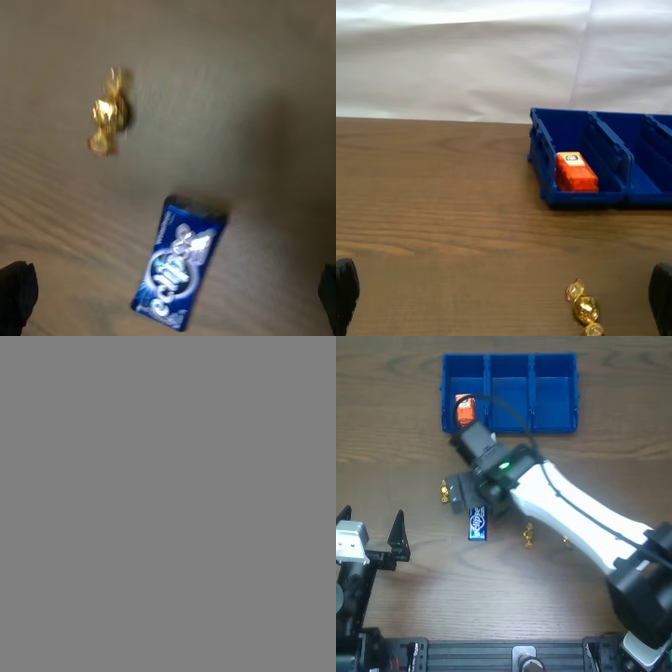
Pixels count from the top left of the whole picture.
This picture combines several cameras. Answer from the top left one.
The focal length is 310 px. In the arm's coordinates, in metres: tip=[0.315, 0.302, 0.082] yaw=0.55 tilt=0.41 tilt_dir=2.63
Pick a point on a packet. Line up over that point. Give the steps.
Packet: pixel (178, 266)
Where the gripper would land: (215, 199)
Offset right in the picture ≈ -0.018 m
Offset up in the picture ≈ -0.037 m
Picture right, in the arm's axes = (cos(yaw), sin(yaw)) = (cos(0.55), sin(0.55)) = (0.853, 0.523)
Picture up, in the arm's axes = (-sin(yaw), cos(yaw)) = (-0.523, 0.853)
Move = offset right · picture right + offset up · picture up = -0.018 · (0.853, 0.523) + (-0.037) · (-0.523, 0.853) = (0.004, -0.041) m
New position = tip + move = (0.315, 0.302) + (0.004, -0.041) = (0.319, 0.261) m
Distance to move = √(0.004² + (-0.041)²) = 0.041 m
Lined up to begin with (within 0.02 m)? 0.041 ≥ 0.02, so no
